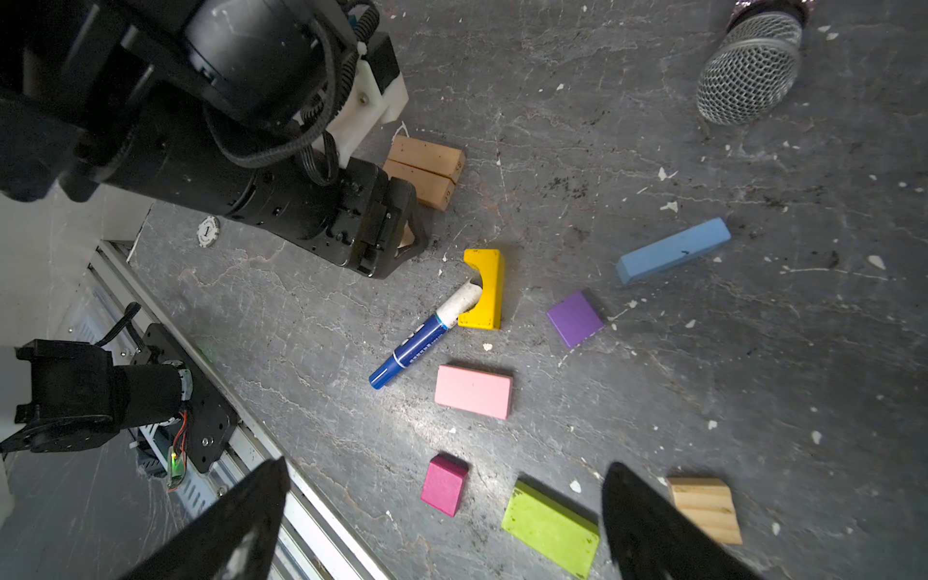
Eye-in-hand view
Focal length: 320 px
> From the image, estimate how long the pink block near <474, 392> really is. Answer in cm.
~5.9 cm
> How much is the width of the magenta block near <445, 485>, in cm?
~3.1 cm
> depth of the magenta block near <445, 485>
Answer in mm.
~252 mm
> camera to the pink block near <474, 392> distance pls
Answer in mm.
~255 mm
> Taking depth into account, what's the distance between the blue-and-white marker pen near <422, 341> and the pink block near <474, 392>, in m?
~0.058 m
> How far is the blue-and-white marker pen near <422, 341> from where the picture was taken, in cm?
~27.4 cm
